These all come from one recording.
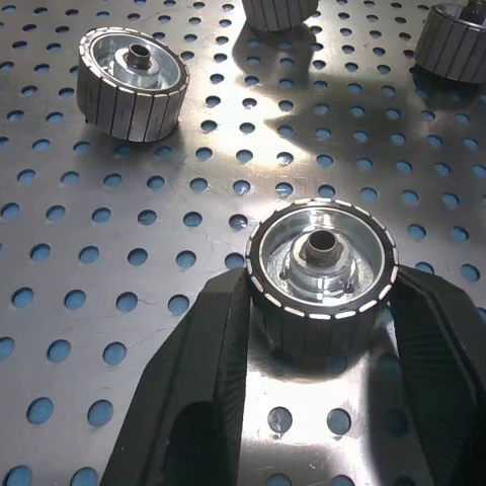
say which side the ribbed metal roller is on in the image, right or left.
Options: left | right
left
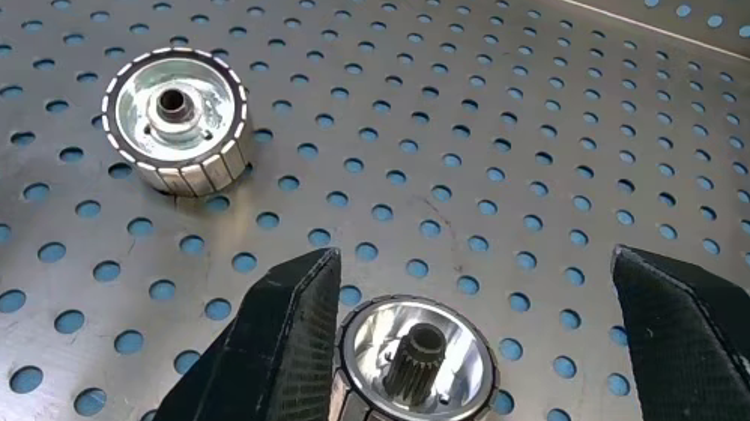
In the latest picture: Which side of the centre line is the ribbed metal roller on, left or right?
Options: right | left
left
